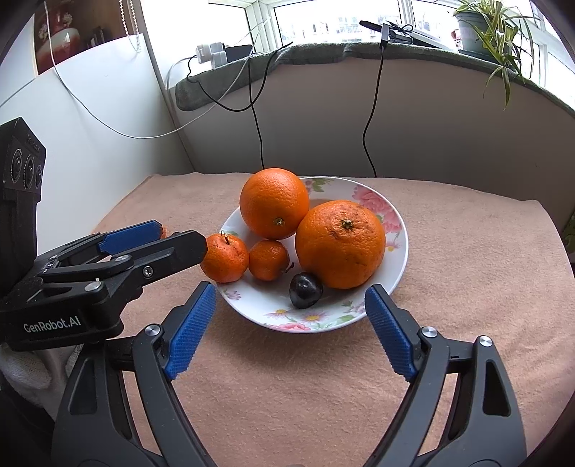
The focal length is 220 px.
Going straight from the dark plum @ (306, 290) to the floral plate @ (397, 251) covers 82 mm.
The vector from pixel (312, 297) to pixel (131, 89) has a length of 587 mm.
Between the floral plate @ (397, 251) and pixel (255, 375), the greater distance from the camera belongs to the floral plate @ (397, 251).
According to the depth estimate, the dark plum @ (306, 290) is 151 mm from the camera.
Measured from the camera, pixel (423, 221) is 216 mm away.
